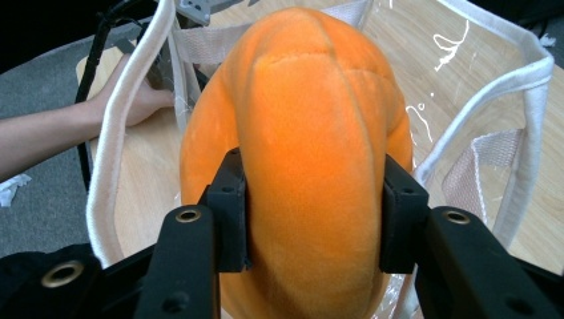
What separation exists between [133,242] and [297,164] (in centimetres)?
28.3

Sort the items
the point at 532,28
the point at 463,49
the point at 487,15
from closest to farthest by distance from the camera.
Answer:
1. the point at 487,15
2. the point at 463,49
3. the point at 532,28

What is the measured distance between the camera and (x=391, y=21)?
446 millimetres

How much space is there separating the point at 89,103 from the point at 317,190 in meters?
0.35

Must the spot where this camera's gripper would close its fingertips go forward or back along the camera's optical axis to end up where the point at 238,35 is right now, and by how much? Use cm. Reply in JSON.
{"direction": "forward", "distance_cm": 10.0}

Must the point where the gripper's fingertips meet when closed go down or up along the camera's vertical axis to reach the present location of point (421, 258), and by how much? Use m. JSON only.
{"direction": "down", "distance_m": 0.019}

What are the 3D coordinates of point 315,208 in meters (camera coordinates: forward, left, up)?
(0.070, -0.008, -0.012)

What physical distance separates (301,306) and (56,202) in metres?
1.27

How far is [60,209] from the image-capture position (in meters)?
1.03

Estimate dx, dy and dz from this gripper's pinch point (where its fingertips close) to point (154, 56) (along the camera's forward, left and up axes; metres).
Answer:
(0.026, 0.069, 0.056)

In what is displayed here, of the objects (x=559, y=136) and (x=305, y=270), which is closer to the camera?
(x=305, y=270)

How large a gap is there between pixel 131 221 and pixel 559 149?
1.575 ft

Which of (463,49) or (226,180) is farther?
(463,49)

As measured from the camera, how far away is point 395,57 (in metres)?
0.41

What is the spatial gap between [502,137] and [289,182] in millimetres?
139

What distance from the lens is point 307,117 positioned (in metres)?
0.07

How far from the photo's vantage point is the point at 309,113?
69 mm

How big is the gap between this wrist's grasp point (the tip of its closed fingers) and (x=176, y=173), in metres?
0.25

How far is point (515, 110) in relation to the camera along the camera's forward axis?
1.163 ft

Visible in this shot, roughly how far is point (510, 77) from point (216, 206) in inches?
5.37

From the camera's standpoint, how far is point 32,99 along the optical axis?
1.28m

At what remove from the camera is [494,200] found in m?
0.30

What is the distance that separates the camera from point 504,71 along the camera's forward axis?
38.7cm

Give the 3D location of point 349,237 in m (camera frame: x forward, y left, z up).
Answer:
(0.071, -0.017, -0.019)

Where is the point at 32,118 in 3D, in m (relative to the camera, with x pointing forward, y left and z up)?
(0.309, 0.268, 0.043)

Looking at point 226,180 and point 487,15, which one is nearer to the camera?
point 226,180

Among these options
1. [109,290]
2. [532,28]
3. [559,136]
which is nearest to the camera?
[109,290]
